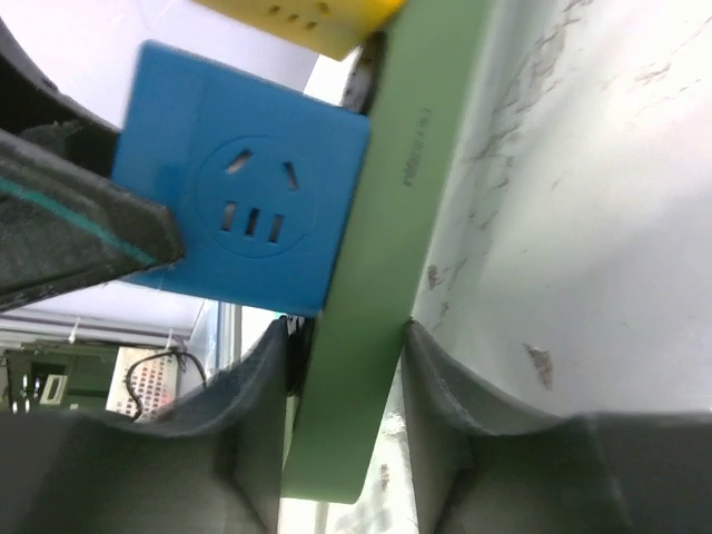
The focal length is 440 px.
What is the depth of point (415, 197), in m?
0.122
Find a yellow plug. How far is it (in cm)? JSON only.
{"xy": [329, 27], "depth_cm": 12.7}
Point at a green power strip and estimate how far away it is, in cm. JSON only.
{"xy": [434, 43], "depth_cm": 11.6}
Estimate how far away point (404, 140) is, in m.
0.118
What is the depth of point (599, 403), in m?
0.106
